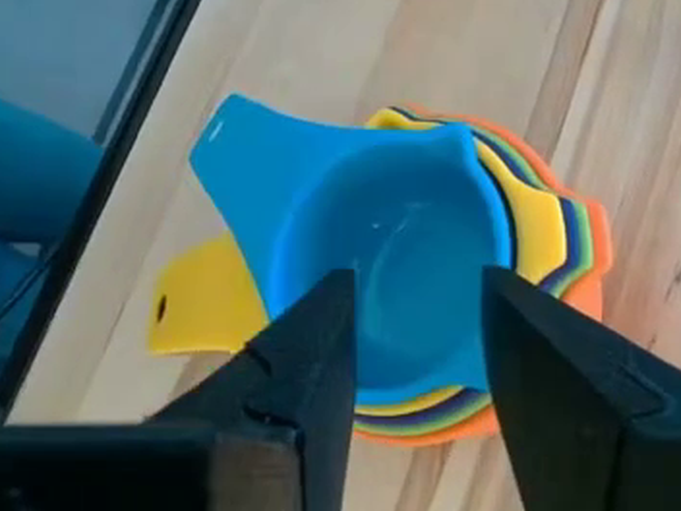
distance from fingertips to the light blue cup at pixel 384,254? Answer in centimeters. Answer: 6.5 cm, roughly.
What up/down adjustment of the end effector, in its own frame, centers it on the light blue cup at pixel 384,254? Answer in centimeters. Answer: Shift 2.3 cm down.
